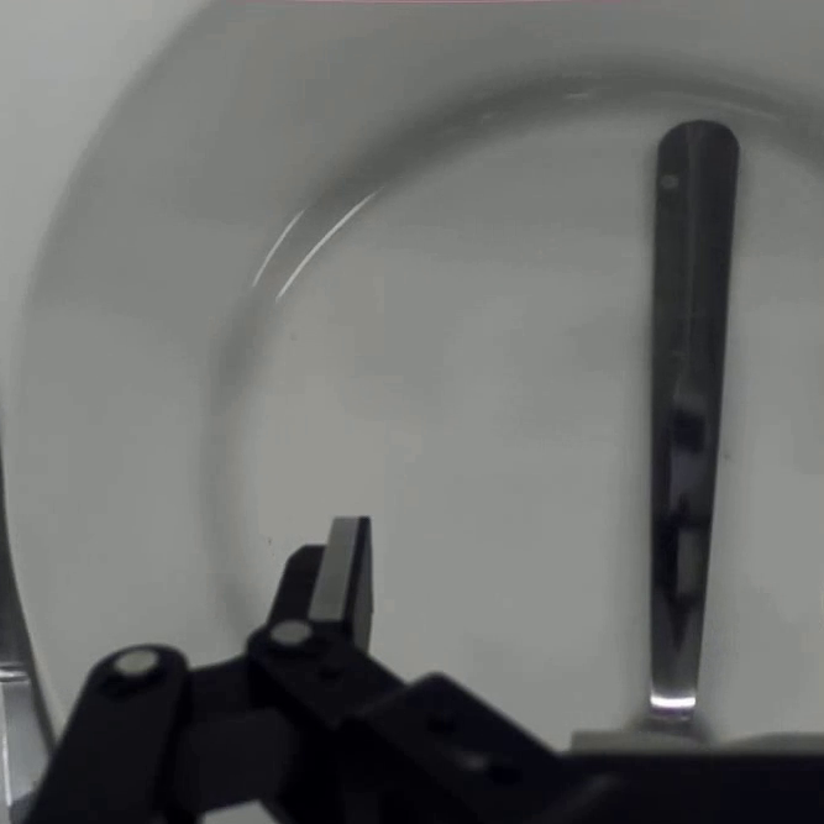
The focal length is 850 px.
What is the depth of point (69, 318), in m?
0.191
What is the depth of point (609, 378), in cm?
18.8
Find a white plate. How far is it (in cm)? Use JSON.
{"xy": [445, 310], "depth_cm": 19.0}
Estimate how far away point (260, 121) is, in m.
0.183
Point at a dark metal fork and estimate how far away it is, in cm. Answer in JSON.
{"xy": [693, 345], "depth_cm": 18.3}
